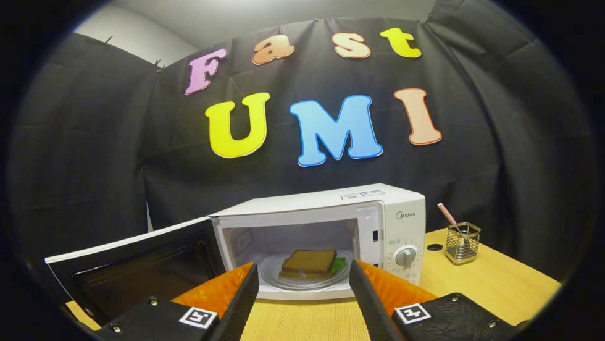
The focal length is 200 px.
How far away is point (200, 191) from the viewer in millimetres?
833

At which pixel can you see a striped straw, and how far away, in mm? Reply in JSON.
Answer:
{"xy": [446, 212], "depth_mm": 434}

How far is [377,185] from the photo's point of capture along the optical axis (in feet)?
1.723

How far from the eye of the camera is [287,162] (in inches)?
31.09

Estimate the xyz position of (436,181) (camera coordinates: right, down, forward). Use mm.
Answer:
(523, 40, 668)

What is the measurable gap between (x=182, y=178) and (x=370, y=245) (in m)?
0.885

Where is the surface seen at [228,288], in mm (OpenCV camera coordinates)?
(-46, 81, 96)

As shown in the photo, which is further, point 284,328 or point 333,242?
point 333,242

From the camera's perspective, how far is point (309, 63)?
820 mm

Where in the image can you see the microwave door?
(136, 268)

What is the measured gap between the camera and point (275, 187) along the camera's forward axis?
0.788 m

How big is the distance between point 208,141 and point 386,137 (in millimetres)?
763

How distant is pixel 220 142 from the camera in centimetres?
84.1

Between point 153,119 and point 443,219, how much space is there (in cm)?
156.5

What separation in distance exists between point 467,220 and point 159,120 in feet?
5.247

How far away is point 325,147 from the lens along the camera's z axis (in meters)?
0.772

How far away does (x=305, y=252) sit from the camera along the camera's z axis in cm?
49.9

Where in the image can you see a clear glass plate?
(304, 279)

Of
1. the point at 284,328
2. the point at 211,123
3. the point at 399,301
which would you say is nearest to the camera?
the point at 399,301

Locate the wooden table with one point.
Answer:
(310, 338)

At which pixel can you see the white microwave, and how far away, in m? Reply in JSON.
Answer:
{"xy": [334, 233], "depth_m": 0.546}

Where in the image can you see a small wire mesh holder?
(462, 243)

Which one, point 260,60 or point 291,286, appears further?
point 260,60
